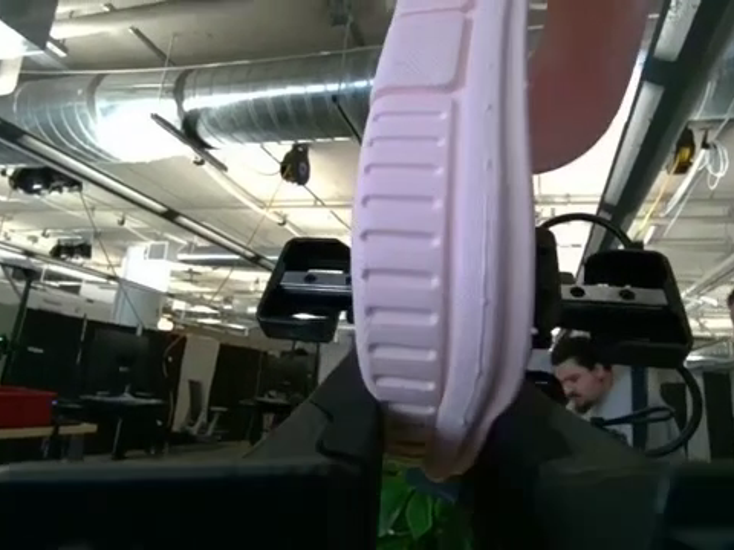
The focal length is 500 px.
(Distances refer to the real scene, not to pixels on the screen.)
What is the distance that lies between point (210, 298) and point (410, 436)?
5.52 m

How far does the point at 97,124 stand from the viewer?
310.9 centimetres

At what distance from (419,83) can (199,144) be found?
10.891 ft

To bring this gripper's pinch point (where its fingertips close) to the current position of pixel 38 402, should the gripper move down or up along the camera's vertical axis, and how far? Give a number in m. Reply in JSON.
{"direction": "down", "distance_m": 0.788}

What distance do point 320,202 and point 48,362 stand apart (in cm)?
258.2

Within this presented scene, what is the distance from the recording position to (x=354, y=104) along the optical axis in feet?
8.45

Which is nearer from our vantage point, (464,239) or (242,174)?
(464,239)

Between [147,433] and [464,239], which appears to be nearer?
[464,239]

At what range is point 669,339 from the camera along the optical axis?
0.19 meters

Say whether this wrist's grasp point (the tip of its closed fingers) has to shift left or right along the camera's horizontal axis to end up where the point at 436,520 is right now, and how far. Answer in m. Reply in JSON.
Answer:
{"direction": "right", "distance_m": 0.049}

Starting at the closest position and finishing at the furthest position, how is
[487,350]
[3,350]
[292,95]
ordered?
[487,350], [292,95], [3,350]

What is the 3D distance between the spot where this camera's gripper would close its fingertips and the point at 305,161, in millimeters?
3856

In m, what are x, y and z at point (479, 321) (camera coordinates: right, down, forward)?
(0.016, 0.006, 0.068)

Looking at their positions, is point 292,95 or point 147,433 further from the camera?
point 147,433

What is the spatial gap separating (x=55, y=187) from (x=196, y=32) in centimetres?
232.6

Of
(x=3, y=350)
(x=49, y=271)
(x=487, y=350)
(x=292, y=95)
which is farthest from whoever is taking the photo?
(x=49, y=271)

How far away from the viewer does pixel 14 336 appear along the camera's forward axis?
391.6cm

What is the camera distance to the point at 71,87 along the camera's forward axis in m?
3.07

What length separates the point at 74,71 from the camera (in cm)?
321.6

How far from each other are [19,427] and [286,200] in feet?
8.61

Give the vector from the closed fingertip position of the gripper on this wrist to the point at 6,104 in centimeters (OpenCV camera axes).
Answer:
(-225.9, -108.4, 301.9)

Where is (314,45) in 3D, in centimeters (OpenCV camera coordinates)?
(-29.8, -130.8, 282.5)

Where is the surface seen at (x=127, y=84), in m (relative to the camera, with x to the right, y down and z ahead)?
(-1.422, -1.133, 2.973)

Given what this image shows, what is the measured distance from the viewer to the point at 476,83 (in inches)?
2.86

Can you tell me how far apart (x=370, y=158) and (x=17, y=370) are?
15.187ft

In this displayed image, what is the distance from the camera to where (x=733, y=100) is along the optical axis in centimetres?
208.8

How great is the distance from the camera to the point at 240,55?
297.7 cm
